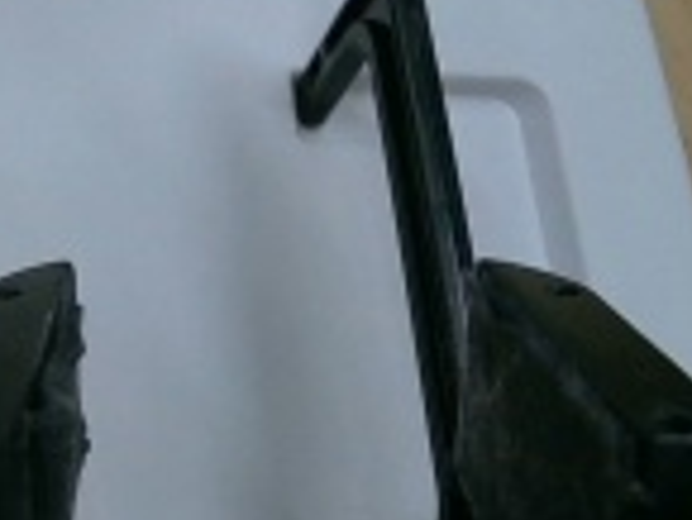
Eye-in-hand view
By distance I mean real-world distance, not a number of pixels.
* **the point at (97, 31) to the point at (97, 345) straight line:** 6.5 cm.
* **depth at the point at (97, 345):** 18.2 cm.
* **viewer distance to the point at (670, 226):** 23.9 cm.
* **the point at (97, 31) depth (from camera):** 20.3 cm.
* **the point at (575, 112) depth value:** 23.9 cm.
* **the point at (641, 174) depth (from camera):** 24.0 cm.
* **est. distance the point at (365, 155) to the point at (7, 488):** 15.3 cm.
